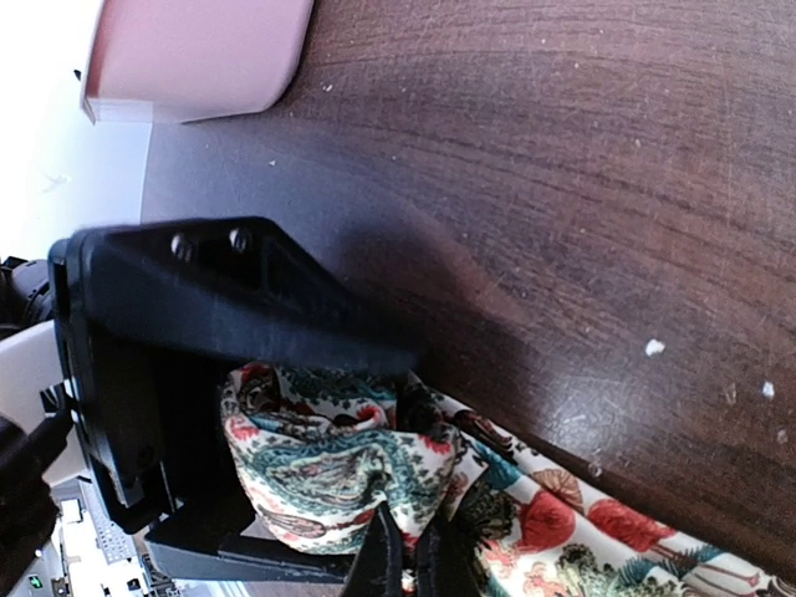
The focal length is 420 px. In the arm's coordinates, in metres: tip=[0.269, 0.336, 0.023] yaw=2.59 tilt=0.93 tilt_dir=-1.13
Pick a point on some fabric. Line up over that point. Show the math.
Fabric: pixel (330, 444)
Where the gripper would land: (411, 521)
Gap right in the picture ≈ 0.001 m
Gap up in the picture ≈ 0.025 m
Picture right, in the arm's axes = (cos(yaw), sin(yaw)) = (cos(2.59), sin(2.59)) = (-0.852, 0.524)
Picture up, in the arm's axes = (-sin(yaw), cos(yaw)) = (-0.524, -0.852)
Move = gap right × picture right + gap up × picture up = 0.001 × (-0.852, 0.524) + 0.025 × (-0.524, -0.852) = (-0.014, -0.021) m
Goal = tip + move = (0.269, 0.336) + (-0.014, -0.021) = (0.255, 0.315) m
Distance to move = √((-0.014)² + (-0.021)²) = 0.025 m
Lined up before the move (within 0.02 m)? 0.025 ≥ 0.02, so no
